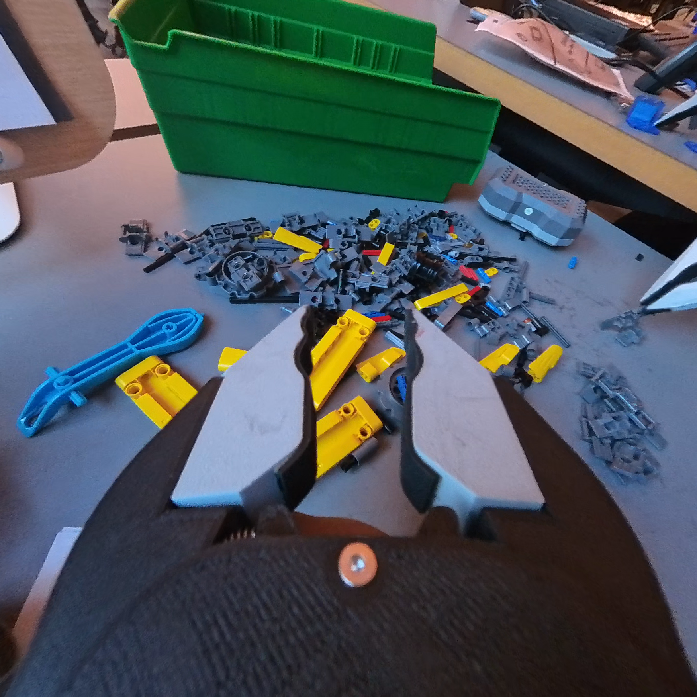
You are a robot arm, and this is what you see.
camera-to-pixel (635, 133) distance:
34.1 cm
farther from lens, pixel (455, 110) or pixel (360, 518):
pixel (455, 110)
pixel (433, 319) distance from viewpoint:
23.7 cm
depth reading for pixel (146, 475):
6.9 cm
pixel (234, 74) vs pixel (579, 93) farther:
pixel (579, 93)
